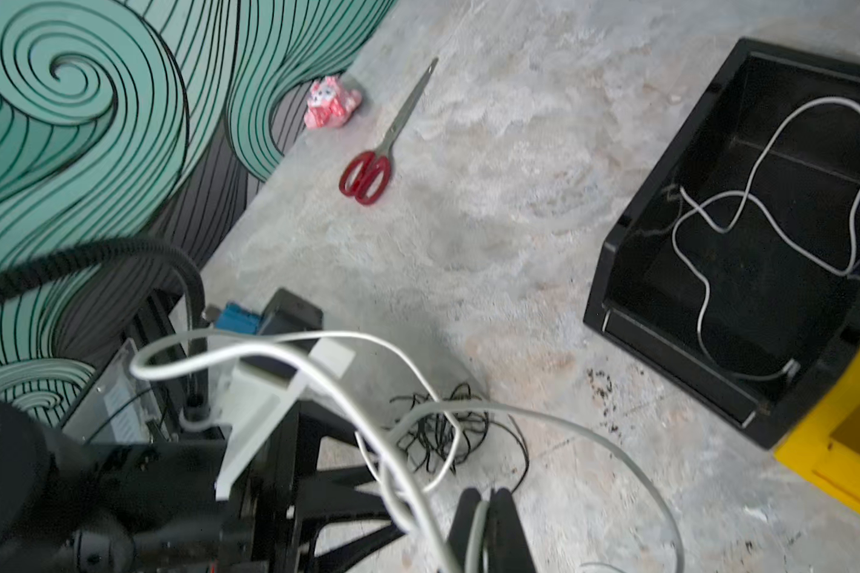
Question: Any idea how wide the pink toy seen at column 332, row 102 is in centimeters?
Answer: 5.0 cm

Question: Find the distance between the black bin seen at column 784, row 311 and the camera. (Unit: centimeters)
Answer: 25.3 cm

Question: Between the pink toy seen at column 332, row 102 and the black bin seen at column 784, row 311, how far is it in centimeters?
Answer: 45.5 cm

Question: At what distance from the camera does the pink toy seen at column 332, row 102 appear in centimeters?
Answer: 45.5 cm

